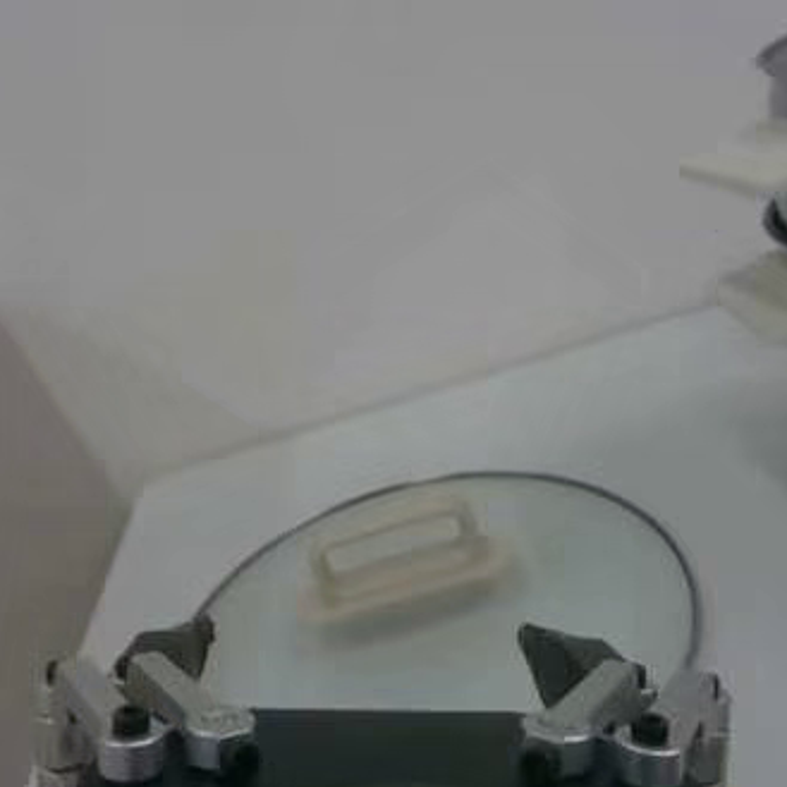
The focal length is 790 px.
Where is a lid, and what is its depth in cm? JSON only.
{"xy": [369, 615], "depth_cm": 42.8}
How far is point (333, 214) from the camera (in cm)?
61.4
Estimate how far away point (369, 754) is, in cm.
14.9
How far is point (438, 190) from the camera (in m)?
0.609
